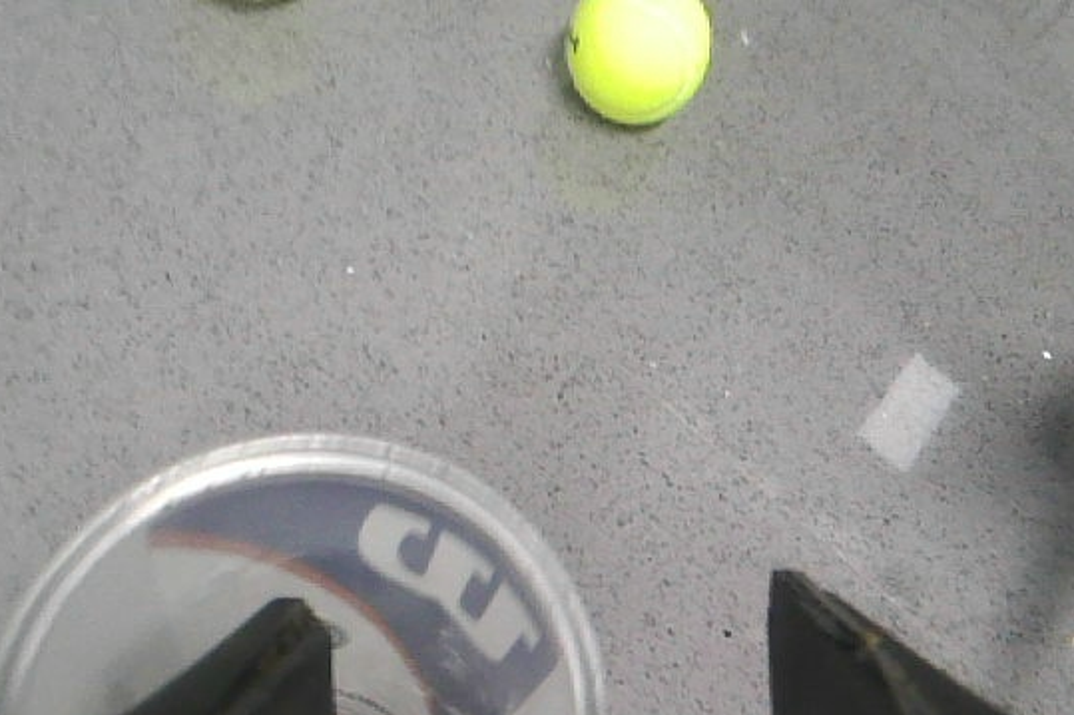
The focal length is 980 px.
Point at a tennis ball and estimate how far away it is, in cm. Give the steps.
Location: (638, 54)
Opposite edges: (568, 62), (708, 62)
Size in pixels = 708 - 568 = 140 px
True size: about 6.2 cm
Distance = focal length * true size / size in pixels = 980 * 6.2 / 140 = 43.4 cm
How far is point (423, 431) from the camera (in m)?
0.369
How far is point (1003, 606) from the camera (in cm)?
41.0
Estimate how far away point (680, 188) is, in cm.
46.4
